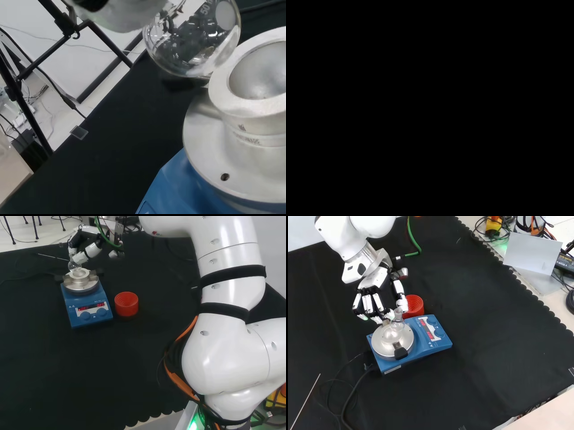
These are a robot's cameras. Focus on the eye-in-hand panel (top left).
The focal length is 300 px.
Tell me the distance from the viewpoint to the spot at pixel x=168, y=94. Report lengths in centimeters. Roughly 44.1 centimeters.
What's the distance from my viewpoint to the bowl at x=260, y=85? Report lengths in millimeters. Roughly 184 millimeters.
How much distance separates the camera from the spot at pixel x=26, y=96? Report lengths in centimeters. Roughly 280.4 centimeters.
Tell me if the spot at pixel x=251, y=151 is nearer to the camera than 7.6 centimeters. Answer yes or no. No.
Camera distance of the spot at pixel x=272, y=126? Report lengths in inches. Roughly 6.4 inches.
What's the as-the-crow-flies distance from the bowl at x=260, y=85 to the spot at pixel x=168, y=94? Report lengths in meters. Roughly 0.259 meters.
